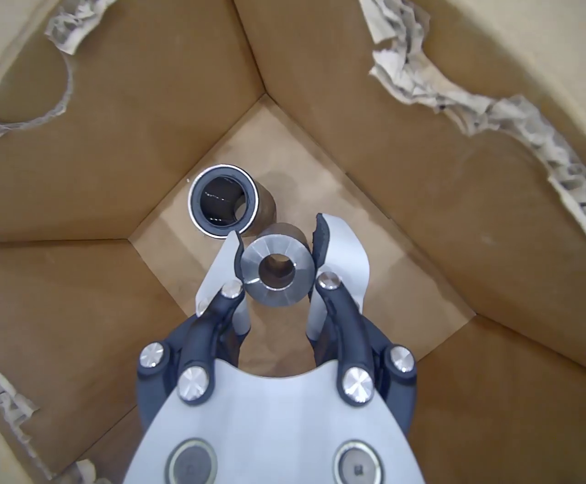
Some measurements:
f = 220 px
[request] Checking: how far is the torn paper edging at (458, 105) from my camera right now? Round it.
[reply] 6cm.
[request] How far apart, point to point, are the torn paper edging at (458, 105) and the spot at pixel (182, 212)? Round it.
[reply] 23cm.
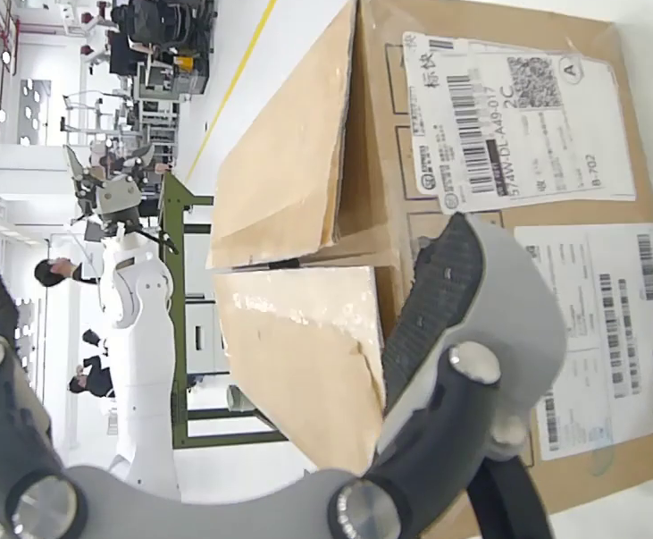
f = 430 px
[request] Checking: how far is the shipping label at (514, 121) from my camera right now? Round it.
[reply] 21cm.
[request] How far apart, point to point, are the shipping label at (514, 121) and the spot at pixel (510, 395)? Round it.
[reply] 16cm.
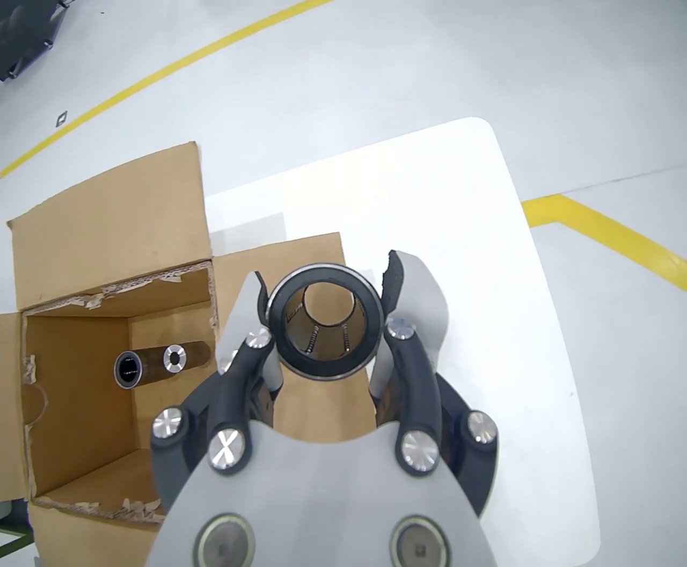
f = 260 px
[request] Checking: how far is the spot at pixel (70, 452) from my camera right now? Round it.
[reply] 30cm.
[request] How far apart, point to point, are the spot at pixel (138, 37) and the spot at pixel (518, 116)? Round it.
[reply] 267cm.
